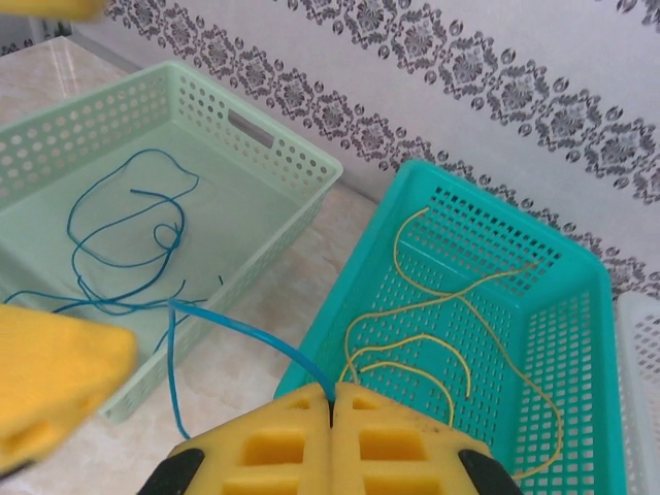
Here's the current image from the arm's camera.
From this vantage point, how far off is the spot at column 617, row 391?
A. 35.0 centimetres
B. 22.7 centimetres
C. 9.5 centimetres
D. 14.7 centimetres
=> A
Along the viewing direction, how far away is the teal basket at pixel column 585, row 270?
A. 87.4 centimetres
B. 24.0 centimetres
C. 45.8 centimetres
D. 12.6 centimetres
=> C
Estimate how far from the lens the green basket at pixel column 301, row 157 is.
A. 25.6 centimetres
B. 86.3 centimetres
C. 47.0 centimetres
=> C
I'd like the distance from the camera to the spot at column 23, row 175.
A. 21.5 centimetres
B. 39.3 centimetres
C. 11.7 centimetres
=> B
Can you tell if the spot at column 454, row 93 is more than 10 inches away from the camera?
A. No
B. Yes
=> B
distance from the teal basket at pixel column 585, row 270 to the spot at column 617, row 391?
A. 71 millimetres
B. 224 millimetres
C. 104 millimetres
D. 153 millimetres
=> D
